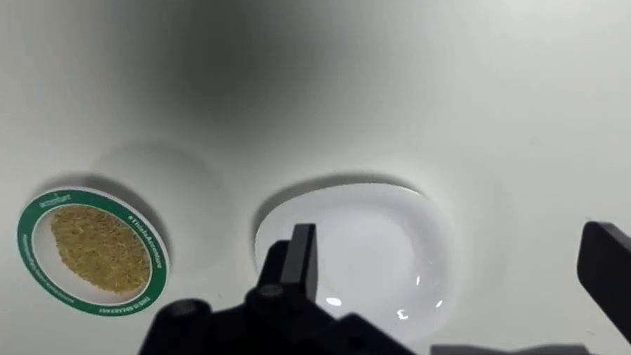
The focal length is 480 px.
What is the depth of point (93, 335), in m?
0.62
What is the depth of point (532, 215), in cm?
50.5
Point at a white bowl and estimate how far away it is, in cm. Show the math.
Position in the image: (98, 302)
Edges: (20, 218), (165, 284)
Apparent span = sqrt((165 - 20)^2 + (284 - 218)^2) = 159 px
True span: about 16.0 cm
Distance = focal length * true span / apparent span = 480 * 16.0 / 159 = 48.3 cm
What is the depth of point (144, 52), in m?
0.46
